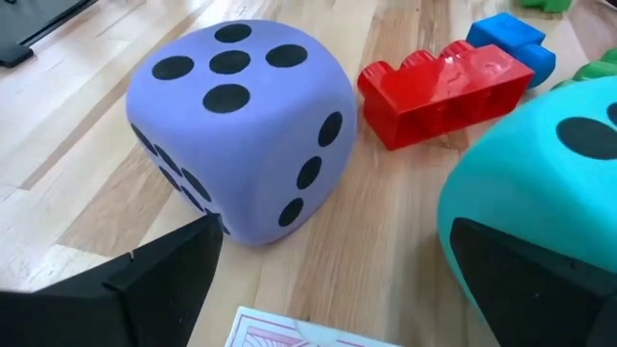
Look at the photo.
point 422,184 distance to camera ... 18.2 cm
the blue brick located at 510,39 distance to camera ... 21.5 cm
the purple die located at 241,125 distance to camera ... 10.5 cm
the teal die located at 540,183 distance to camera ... 8.9 cm
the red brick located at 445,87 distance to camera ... 18.8 cm
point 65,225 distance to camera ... 17.7 cm
